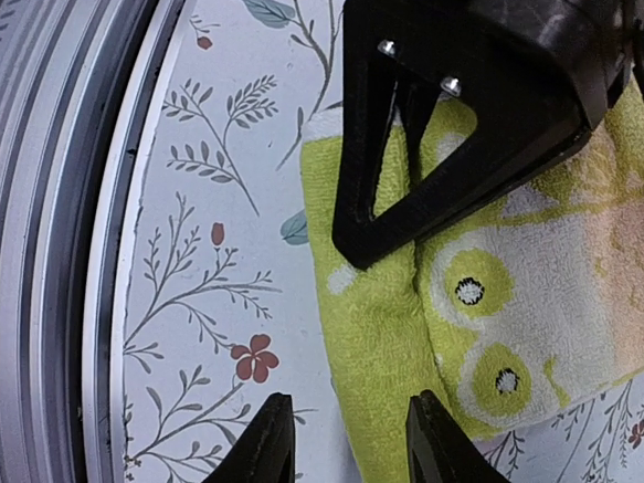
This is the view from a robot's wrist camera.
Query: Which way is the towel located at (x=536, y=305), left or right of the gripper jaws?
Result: right
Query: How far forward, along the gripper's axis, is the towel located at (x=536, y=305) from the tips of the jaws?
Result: 3.2 cm
